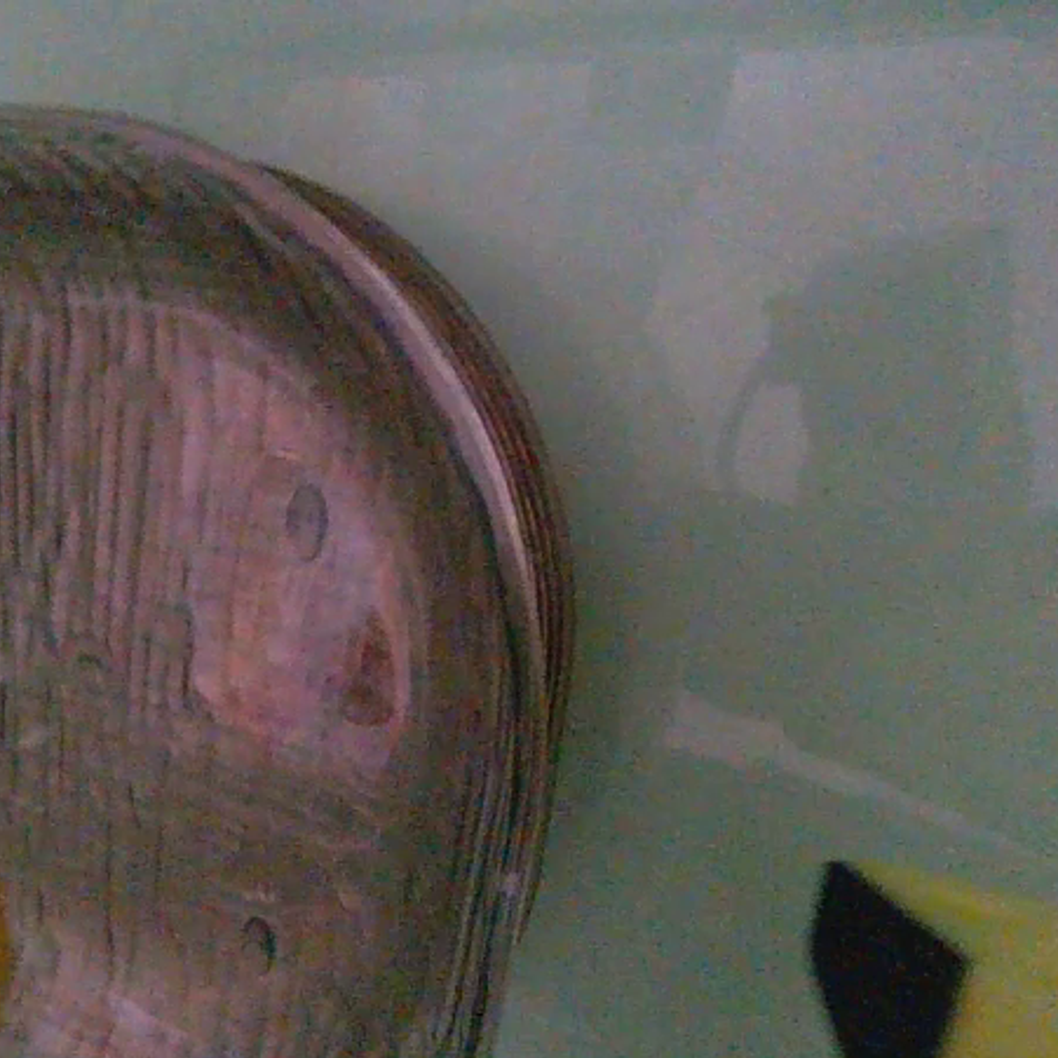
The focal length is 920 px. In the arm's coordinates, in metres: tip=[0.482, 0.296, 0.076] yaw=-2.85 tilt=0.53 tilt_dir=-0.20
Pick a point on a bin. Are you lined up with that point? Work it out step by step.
Bin: pixel (831, 425)
Going straight down, the gripper lands at: (564, 739)
Error right in the picture ≈ 0.032 m
Error up in the picture ≈ 0.046 m
Picture right, in the arm's axes = (cos(yaw), sin(yaw)) = (cos(-2.85), sin(-2.85)) = (-0.958, -0.287)
Picture up, in the arm's axes = (-sin(yaw), cos(yaw)) = (0.287, -0.958)
Move = error right * picture right + error up * picture up = 0.032 * (-0.958, -0.287) + 0.046 * (0.287, -0.958) = (-0.017, -0.053) m
Goal = tip + move = (0.482, 0.296) + (-0.017, -0.053) = (0.465, 0.243) m
Length of the move = sqrt((-0.017)^2 + (-0.053)^2) = 0.056 m
Lined up (within 0.02 m)? 0.056 >= 0.02, so no
